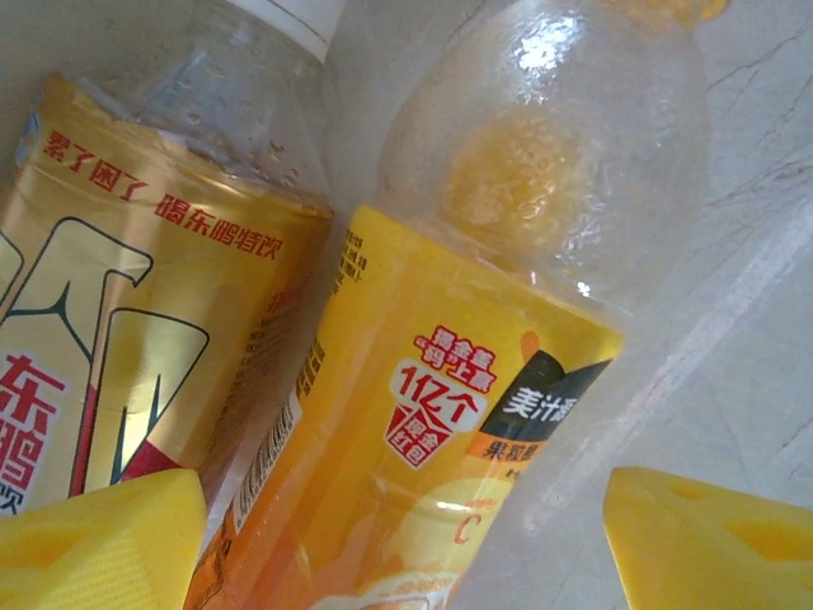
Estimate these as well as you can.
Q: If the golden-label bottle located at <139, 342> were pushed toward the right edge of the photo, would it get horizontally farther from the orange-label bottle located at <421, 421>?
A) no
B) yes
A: A
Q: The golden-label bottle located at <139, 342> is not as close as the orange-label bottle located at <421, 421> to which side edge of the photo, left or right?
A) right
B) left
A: A
